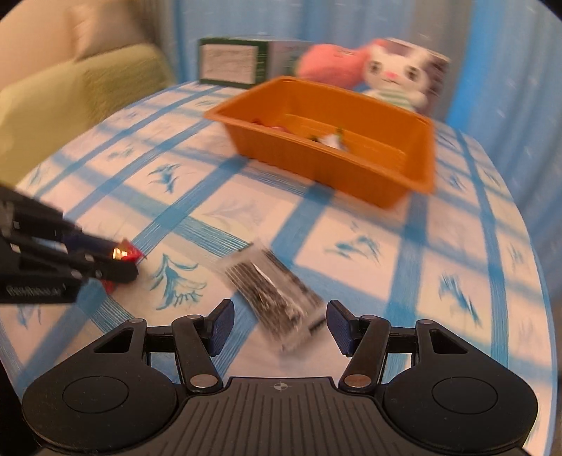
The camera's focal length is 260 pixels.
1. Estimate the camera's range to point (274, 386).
5.6 cm.
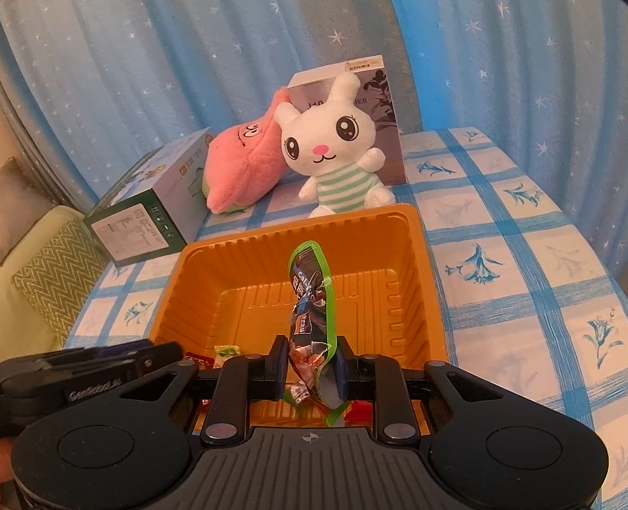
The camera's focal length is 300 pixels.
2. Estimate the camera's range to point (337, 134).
32.9 cm.
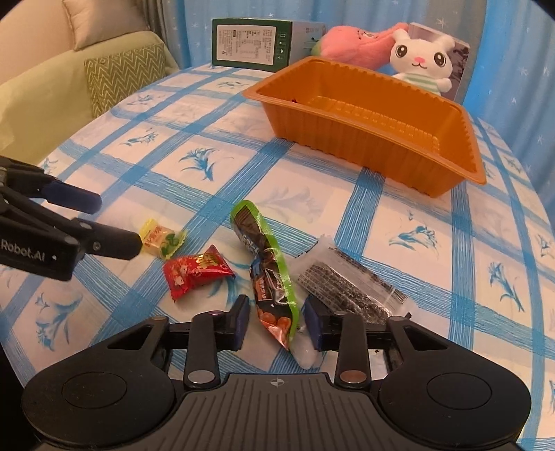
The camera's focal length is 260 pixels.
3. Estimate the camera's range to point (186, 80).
44.4 cm.
